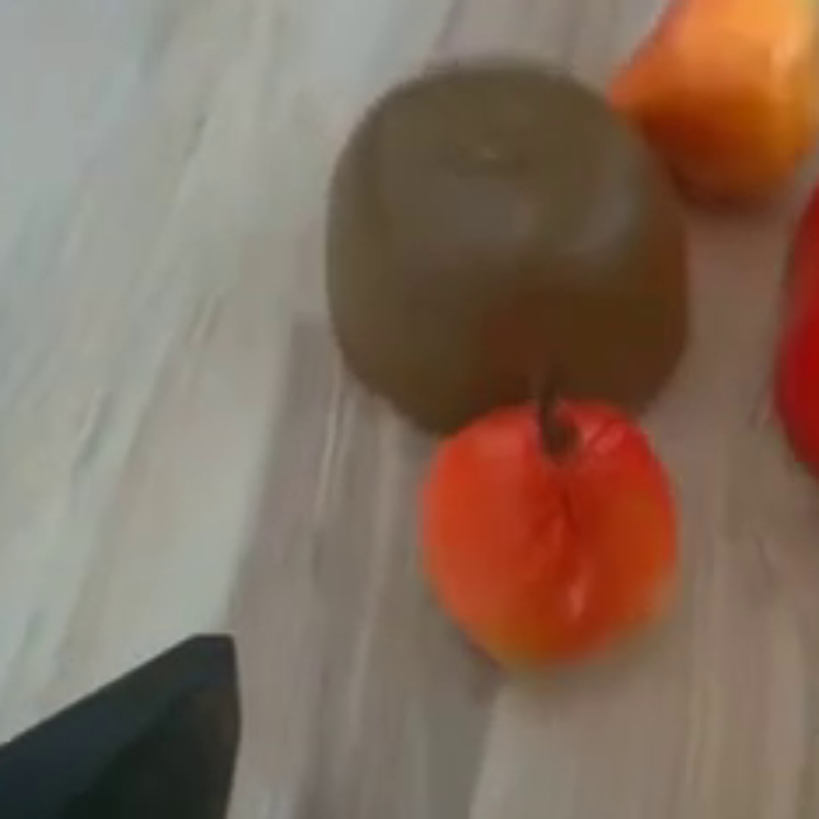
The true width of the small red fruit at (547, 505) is 0.029 m.
